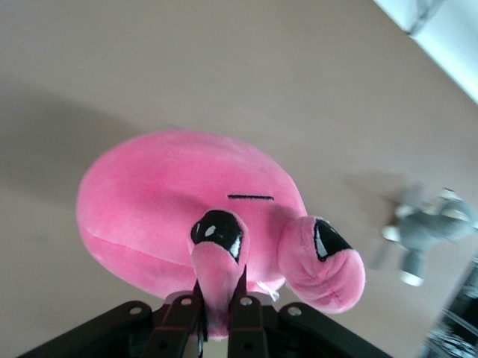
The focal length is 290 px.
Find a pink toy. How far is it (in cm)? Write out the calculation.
Location: (181, 206)
Edge pixels: (100, 157), (342, 311)
Size in the image = sqrt((342 - 100)^2 + (311 - 157)^2) = 287 px
True size: about 19.0 cm
Depth = focal length * true size / size in the image = 290 * 19.0 / 287 = 19.2 cm
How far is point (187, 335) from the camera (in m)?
0.093
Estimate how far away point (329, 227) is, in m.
0.188
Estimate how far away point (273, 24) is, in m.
0.533
